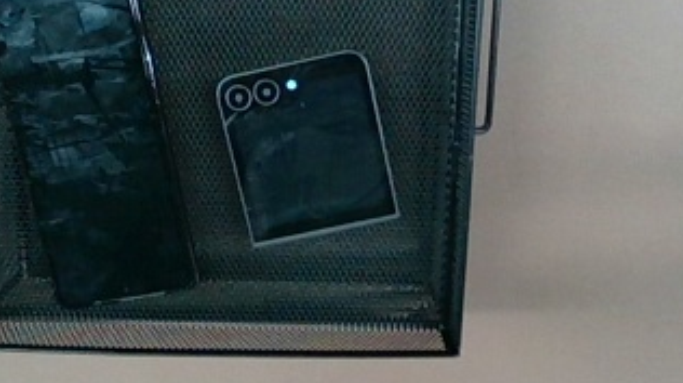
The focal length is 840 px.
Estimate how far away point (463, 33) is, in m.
0.389
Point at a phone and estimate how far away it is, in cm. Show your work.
Pixel: (76, 65)
Edges: (23, 155), (161, 121)
Apparent size = sqrt((161 - 23)^2 + (155 - 121)^2) = 142 px
Actual size: about 6.8 cm
Depth = focal length * actual size / apparent size = 840 * 6.8 / 142 = 40.2 cm
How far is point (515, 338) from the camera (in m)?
0.563
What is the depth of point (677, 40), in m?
0.517
